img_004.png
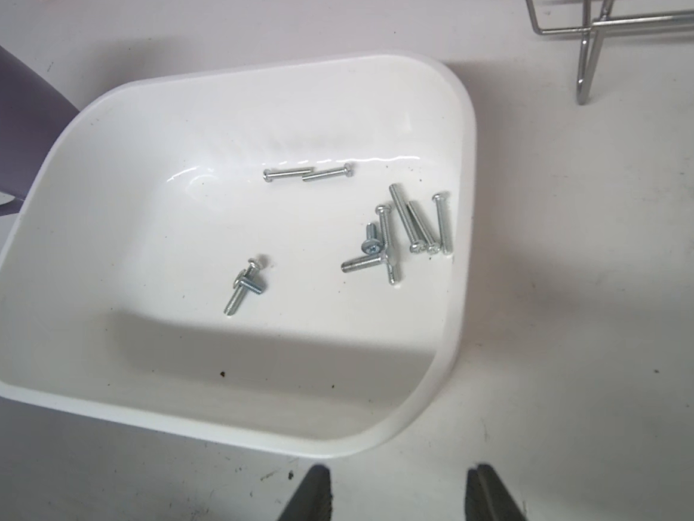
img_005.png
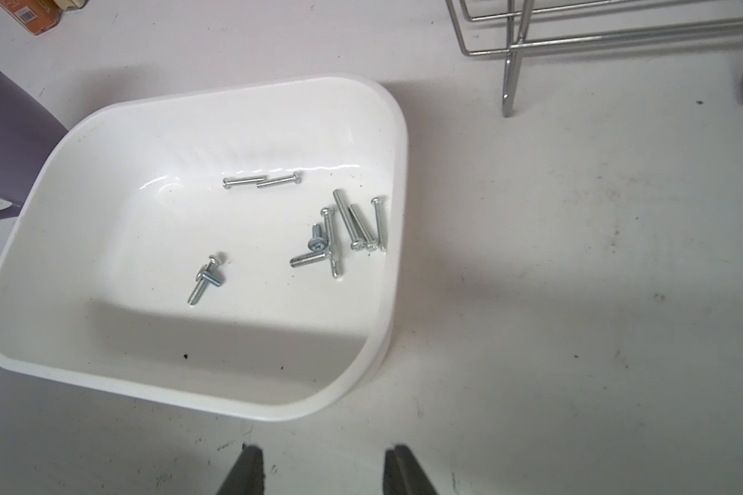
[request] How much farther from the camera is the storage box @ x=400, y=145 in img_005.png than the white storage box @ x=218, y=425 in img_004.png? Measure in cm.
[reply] 2.9
